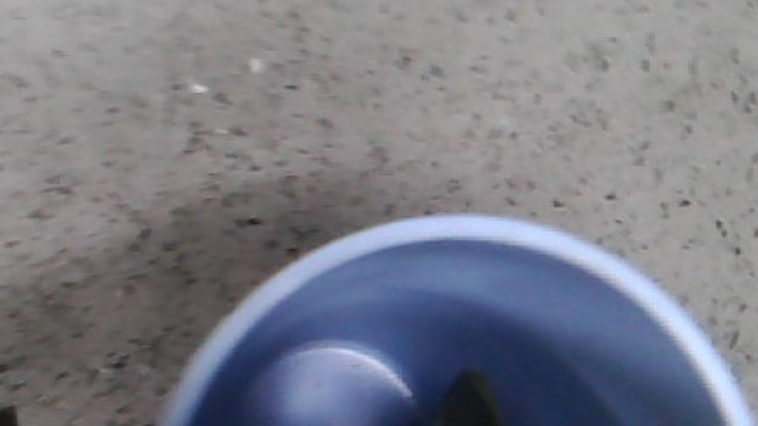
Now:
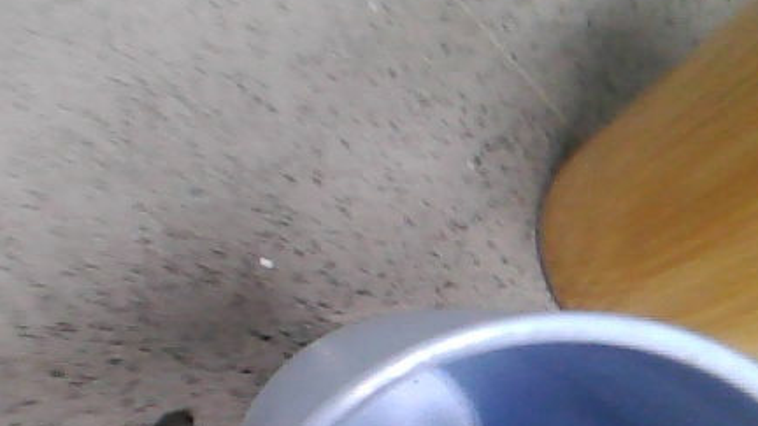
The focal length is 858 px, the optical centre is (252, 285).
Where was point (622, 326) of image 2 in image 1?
moved
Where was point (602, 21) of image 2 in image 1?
out of view
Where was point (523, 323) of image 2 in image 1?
moved
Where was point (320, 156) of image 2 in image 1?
out of view
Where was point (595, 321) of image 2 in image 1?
moved
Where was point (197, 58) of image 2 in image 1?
out of view
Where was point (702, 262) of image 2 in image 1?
out of view
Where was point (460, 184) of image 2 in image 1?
out of view
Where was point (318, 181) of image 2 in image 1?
out of view
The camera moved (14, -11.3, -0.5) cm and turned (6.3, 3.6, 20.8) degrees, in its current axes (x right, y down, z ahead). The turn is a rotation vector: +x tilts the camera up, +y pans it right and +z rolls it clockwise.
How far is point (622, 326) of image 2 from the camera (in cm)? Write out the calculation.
Match in image 1: it moved, so can't triangulate
Depth by eye: about 10.1 cm
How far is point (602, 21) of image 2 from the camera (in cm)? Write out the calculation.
Match in image 1: out of view, so can't triangulate
Depth by eye: about 28.3 cm
